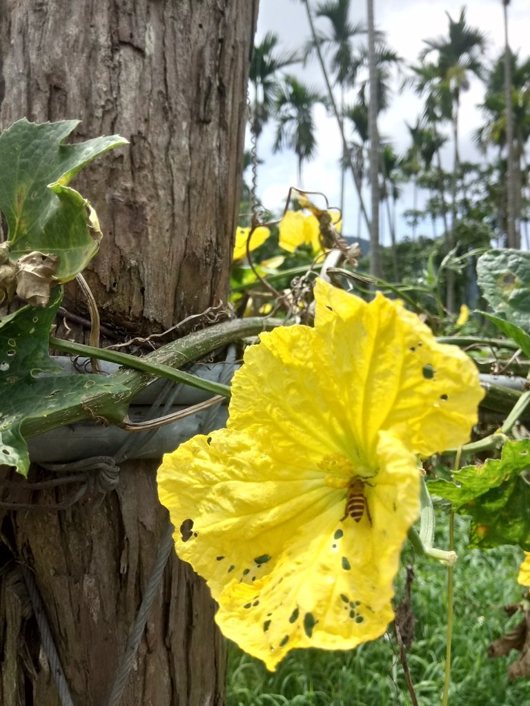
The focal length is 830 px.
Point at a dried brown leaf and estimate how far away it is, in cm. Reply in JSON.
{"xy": [36, 276], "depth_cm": 24.0}
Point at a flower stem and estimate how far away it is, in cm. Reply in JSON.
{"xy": [428, 531], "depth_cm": 22.3}
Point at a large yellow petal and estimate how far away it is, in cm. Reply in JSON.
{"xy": [290, 542], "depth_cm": 21.9}
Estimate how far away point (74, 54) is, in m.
0.293
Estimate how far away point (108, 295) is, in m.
0.291
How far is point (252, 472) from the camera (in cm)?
22.3
